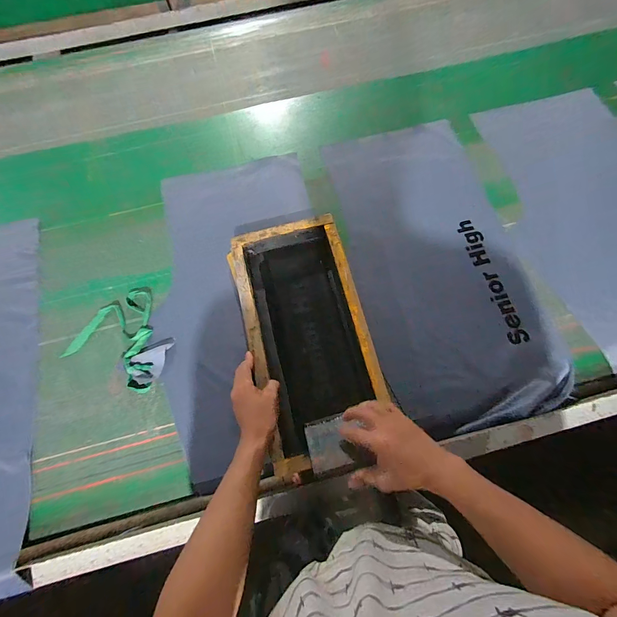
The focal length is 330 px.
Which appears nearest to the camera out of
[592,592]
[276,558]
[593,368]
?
[592,592]

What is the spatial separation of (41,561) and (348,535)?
0.492 metres

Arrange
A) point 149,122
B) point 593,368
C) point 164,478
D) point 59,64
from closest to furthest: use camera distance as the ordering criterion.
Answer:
point 164,478 → point 593,368 → point 149,122 → point 59,64

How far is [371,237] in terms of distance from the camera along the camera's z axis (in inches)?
28.87

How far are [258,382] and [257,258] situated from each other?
0.880 feet

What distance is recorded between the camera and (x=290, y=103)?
86.2 centimetres

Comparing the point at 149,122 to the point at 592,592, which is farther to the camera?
the point at 149,122

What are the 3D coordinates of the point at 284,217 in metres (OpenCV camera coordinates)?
(-0.054, -0.201, 0.734)

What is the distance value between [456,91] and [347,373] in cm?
77.3

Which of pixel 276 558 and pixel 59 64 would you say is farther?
pixel 59 64

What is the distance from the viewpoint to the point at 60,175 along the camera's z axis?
0.814 m

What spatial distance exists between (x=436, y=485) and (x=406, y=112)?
851mm

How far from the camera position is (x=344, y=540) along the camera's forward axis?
46.5 centimetres

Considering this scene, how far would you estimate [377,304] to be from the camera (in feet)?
2.207

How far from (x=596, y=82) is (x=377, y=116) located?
62.7cm

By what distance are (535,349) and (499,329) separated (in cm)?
6.8

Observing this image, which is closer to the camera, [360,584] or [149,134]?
[360,584]

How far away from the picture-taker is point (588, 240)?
733 millimetres

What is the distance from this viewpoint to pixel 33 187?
2.590ft

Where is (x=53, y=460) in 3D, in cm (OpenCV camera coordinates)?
(-45.1, 26.9, 58.4)

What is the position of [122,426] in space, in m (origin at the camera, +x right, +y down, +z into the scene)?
(-0.337, 0.215, 0.600)

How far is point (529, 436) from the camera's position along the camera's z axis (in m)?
0.581

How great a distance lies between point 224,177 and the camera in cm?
77.1
